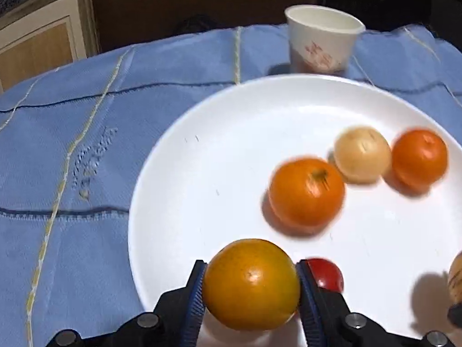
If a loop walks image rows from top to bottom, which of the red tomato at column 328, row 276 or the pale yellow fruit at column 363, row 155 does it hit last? The red tomato.
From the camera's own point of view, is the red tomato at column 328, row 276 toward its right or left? Right.
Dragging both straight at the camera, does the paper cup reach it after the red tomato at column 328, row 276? Yes.
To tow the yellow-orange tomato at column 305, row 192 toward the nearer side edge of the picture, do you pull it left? No.
